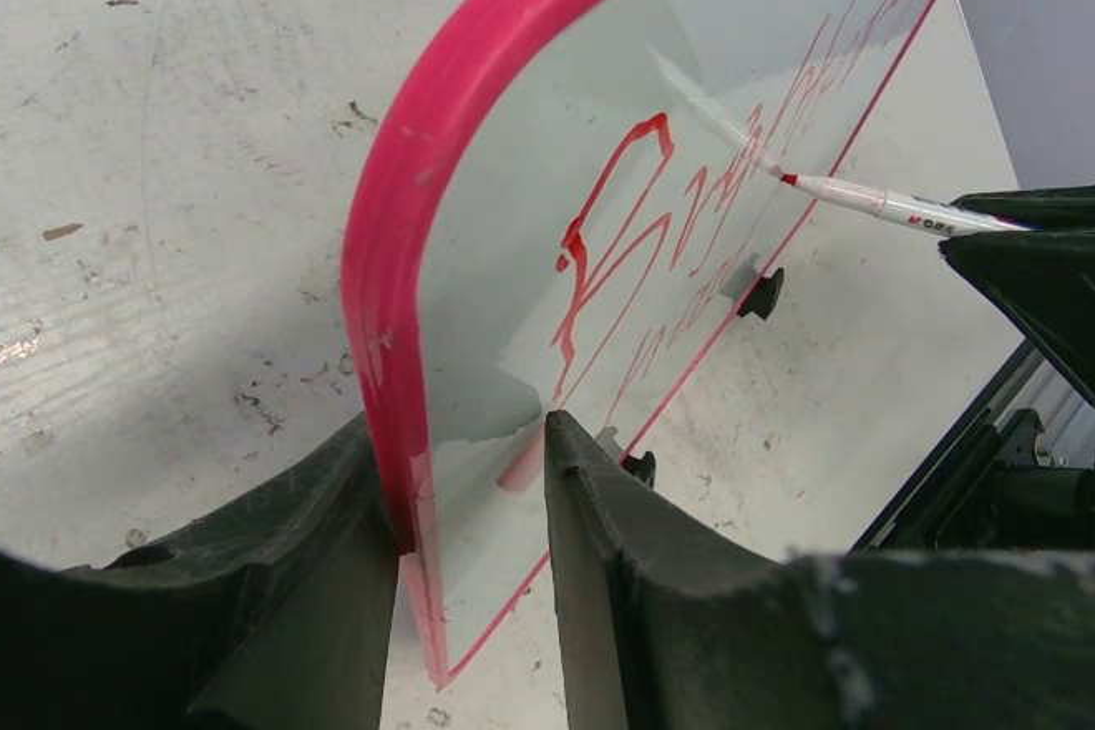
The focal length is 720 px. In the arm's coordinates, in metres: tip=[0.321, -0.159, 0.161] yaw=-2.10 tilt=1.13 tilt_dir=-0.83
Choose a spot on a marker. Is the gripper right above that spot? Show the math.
Marker: pixel (951, 223)
Spot straight below the gripper: (275, 436)
Error right in the image ≈ 0.164 m
Error up in the image ≈ 0.068 m
Image right, in the arm's axes = (cos(yaw), sin(yaw)) = (cos(-2.10), sin(-2.10)) = (-0.505, -0.863)
Image up, in the arm's axes = (-sin(yaw), cos(yaw)) = (0.863, -0.505)
Move = error right × image right + error up × image up = 0.164 × (-0.505, -0.863) + 0.068 × (0.863, -0.505) = (-0.024, -0.176) m
Goal = tip + move = (0.321, -0.159) + (-0.024, -0.176) = (0.297, -0.335) m
Distance to move = √((-0.024)² + (-0.176)²) = 0.178 m
Lined up (within 0.02 m)? 0.178 ≥ 0.02, so no
